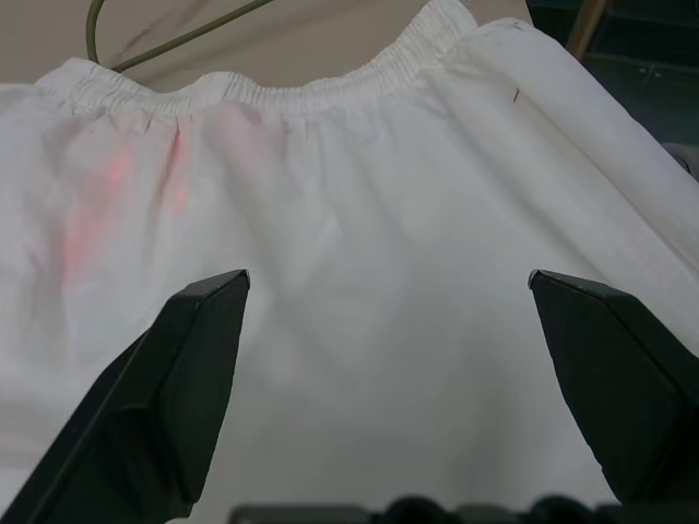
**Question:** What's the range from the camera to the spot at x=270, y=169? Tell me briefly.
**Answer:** In camera coordinates, the spot at x=270, y=169 has a depth of 0.219 m.

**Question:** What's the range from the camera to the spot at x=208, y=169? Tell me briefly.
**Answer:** In camera coordinates, the spot at x=208, y=169 has a depth of 0.219 m.

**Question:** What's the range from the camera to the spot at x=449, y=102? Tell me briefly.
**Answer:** In camera coordinates, the spot at x=449, y=102 has a depth of 0.221 m.

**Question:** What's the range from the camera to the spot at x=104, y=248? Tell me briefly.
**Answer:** In camera coordinates, the spot at x=104, y=248 has a depth of 0.204 m.

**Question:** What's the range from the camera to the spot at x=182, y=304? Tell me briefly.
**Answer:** In camera coordinates, the spot at x=182, y=304 has a depth of 0.075 m.

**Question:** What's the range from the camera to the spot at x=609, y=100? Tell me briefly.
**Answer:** In camera coordinates, the spot at x=609, y=100 has a depth of 0.186 m.

